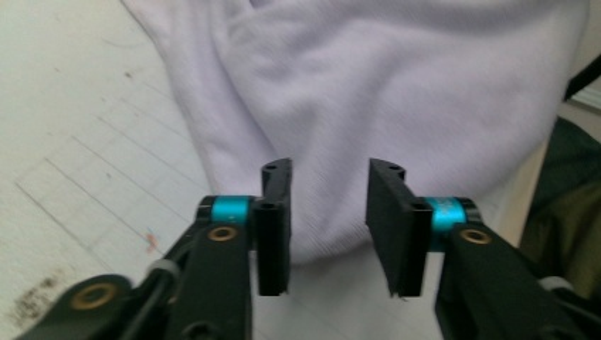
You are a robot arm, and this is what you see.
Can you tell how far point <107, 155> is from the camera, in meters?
0.186 m.
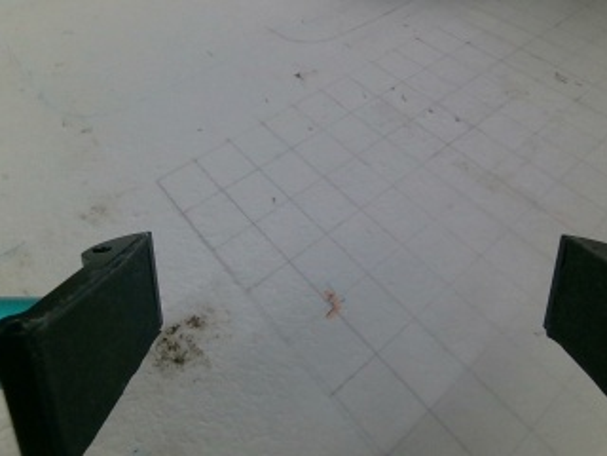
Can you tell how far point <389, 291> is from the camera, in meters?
0.150 m.
